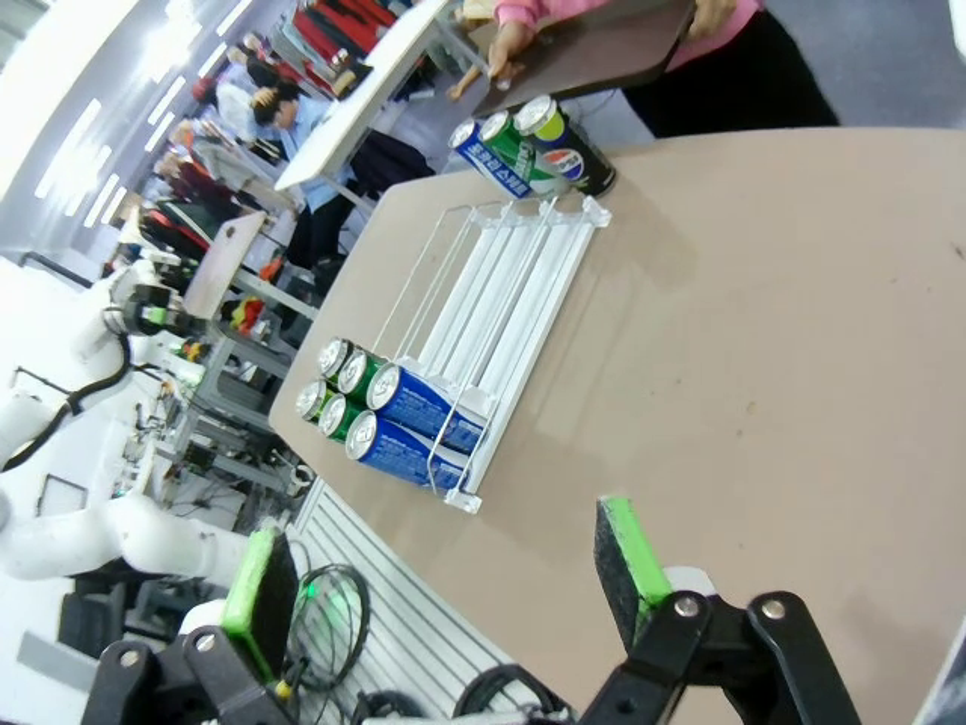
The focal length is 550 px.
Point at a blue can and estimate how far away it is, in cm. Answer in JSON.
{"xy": [400, 396], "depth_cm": 52.6}
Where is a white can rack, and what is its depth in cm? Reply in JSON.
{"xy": [480, 320], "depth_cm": 70.6}
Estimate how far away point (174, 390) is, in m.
2.46
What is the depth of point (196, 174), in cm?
393.9
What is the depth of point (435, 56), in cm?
345.1
